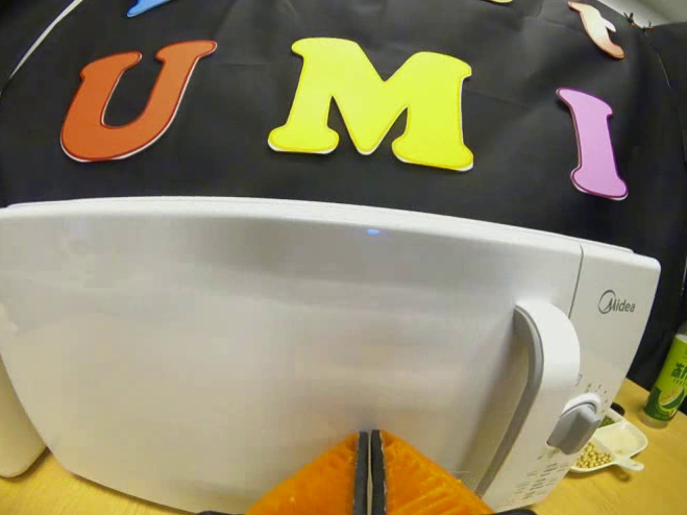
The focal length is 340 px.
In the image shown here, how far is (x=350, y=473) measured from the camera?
95mm

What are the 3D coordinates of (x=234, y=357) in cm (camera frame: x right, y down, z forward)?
(-4.3, 4.3, 12.0)

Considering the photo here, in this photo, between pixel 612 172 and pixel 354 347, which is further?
pixel 612 172

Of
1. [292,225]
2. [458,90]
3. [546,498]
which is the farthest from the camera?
[458,90]

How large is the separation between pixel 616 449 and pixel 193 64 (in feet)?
2.888

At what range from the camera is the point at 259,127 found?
0.493 metres

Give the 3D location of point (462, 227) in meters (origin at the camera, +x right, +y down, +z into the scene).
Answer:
(0.043, -0.013, 0.116)

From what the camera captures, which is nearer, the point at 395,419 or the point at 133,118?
the point at 395,419

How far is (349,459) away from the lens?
10.6 cm

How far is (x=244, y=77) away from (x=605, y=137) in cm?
73.9

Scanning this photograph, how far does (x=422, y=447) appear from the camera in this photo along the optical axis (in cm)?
12.9

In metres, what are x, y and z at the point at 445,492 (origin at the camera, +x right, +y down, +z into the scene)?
(0.031, 0.084, 0.077)

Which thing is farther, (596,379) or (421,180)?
(421,180)

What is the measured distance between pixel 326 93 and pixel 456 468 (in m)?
0.580

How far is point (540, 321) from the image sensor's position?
0.109m

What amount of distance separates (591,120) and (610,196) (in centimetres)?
20.1

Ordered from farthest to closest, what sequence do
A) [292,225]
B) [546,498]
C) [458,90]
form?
1. [458,90]
2. [546,498]
3. [292,225]

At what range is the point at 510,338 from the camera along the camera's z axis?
122 millimetres

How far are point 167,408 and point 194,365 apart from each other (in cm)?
3.5

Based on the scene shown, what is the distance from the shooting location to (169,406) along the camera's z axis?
4.86 inches

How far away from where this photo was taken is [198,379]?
121 mm

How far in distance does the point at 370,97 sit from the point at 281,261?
1.665 ft

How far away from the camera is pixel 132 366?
120 millimetres
